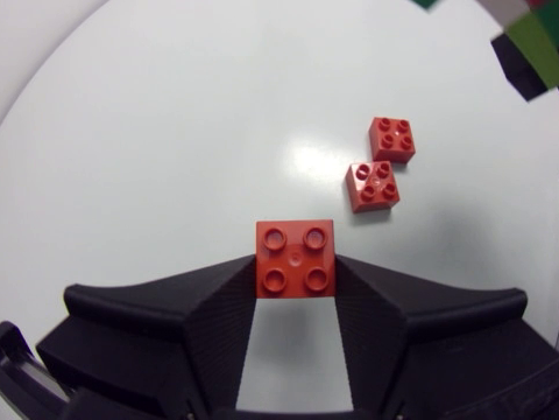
z offset the surface at (x=361, y=39) from the surface at (x=179, y=242) (cm): 6.5
depth at the surface at (x=253, y=355) (cm): 15.9
the surface at (x=70, y=131) depth value (cm): 22.6
